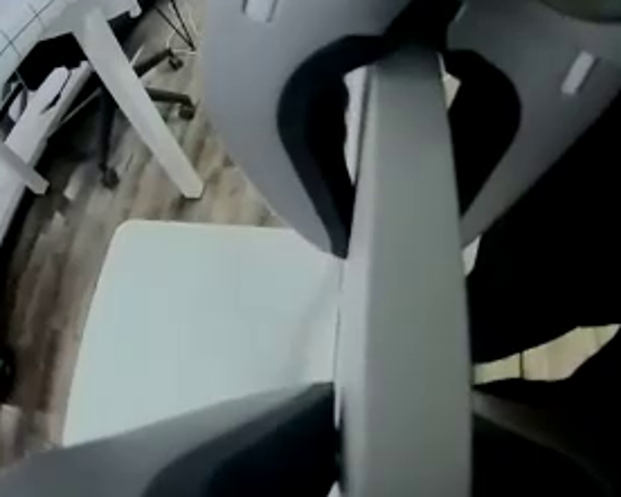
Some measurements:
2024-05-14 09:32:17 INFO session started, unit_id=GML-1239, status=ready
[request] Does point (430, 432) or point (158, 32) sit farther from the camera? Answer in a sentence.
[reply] Point (158, 32) is more distant.
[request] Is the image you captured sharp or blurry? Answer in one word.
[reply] Blurry
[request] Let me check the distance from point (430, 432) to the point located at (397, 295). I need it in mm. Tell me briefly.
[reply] Straight line: 21 mm.
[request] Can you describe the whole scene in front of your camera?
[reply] A long grey bar runs down the middle of the view, with grey and black curved parts around it that look like part of a gripper. Behind it is a pale, flat surface with rounded corners above a wood-look floor. At the upper left there are white furniture legs and a dark wheeled base, while the right side is mostly very dark.
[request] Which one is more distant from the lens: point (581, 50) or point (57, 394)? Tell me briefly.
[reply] Point (57, 394), by depth.
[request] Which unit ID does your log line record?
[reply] The unit ID is GML-1239.
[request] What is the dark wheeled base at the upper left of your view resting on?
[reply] It is resting on the wood-look floor.
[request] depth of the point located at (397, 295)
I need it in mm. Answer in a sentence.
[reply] I'd say 52 mm.
